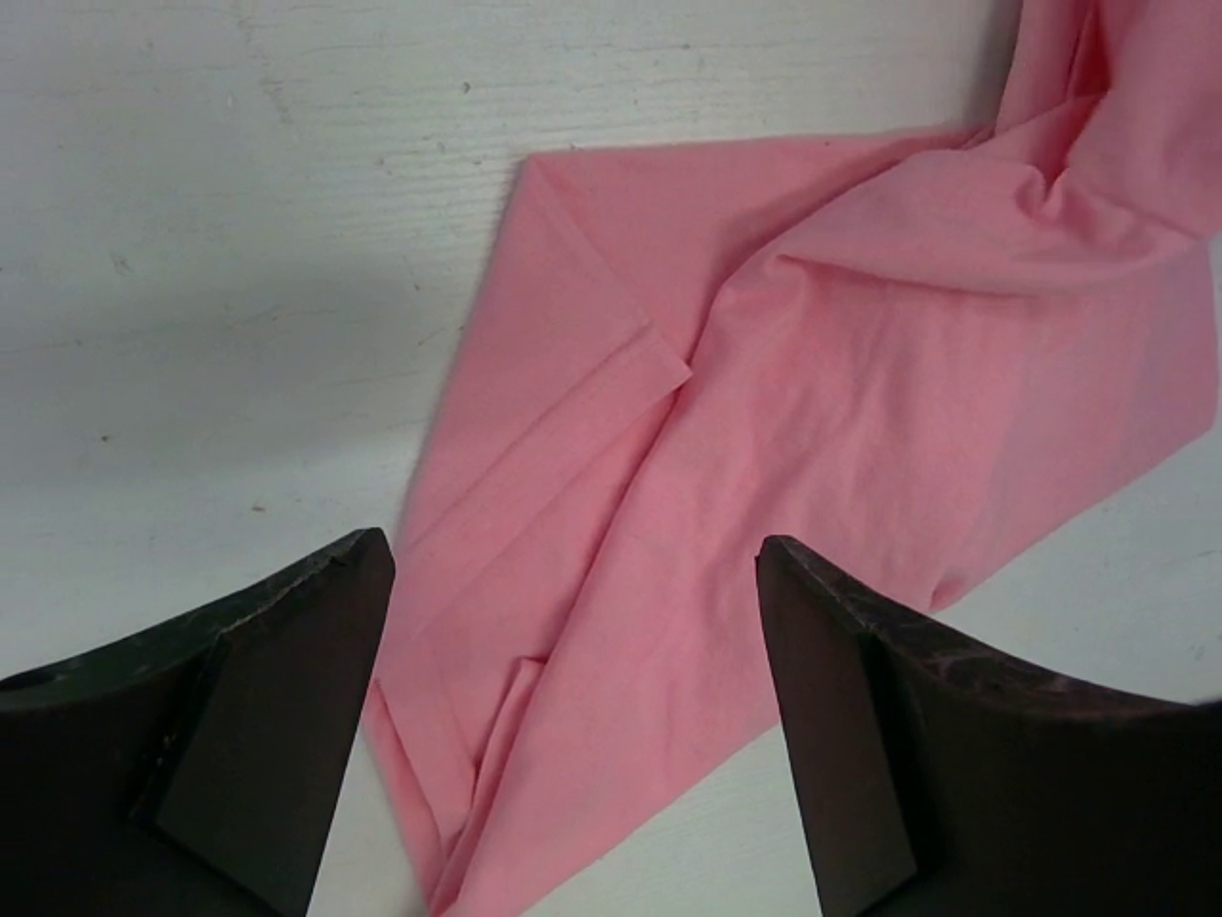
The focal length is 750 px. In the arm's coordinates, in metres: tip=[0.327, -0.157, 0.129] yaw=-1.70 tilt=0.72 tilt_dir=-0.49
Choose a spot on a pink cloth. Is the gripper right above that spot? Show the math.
Pink cloth: pixel (898, 348)
Going straight down, the gripper lands at: (488, 449)
Offset right in the image ≈ 0.153 m
Offset up in the image ≈ 0.031 m
Image right, in the arm's axes = (cos(yaw), sin(yaw)) = (cos(-1.70), sin(-1.70)) = (-0.129, -0.992)
Image up, in the arm's axes = (-sin(yaw), cos(yaw)) = (0.992, -0.129)
Move = offset right × image right + offset up × image up = 0.153 × (-0.129, -0.992) + 0.031 × (0.992, -0.129) = (0.011, -0.156) m
New position = tip + move = (0.327, -0.157) + (0.011, -0.156) = (0.338, -0.313) m
Distance to move = √(0.011² + (-0.156)²) = 0.156 m
Lined up (within 0.02 m)? 0.156 ≥ 0.02, so no
